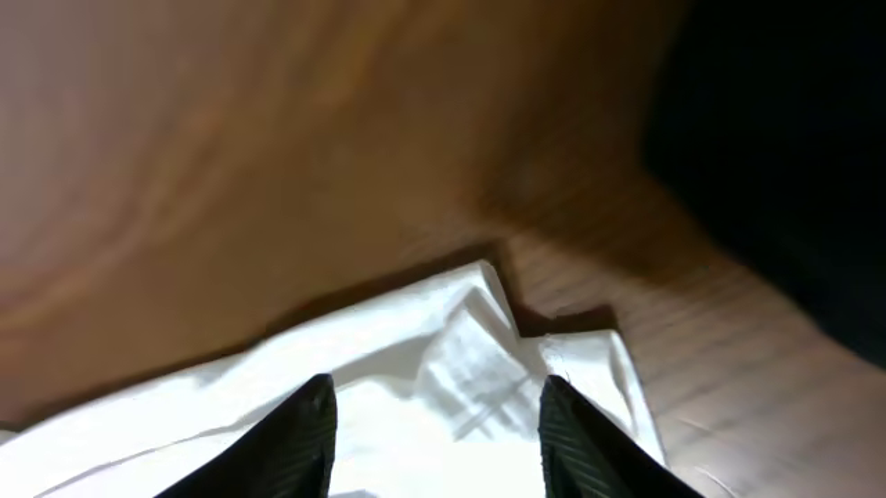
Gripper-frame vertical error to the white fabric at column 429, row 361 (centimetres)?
You'd move 3 centimetres down.
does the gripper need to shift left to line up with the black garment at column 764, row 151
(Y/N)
N
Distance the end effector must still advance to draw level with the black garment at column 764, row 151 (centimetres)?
4 centimetres from the fingertips.
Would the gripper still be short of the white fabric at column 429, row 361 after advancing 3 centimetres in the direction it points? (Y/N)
Y
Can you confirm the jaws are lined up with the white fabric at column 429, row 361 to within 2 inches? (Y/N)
Y
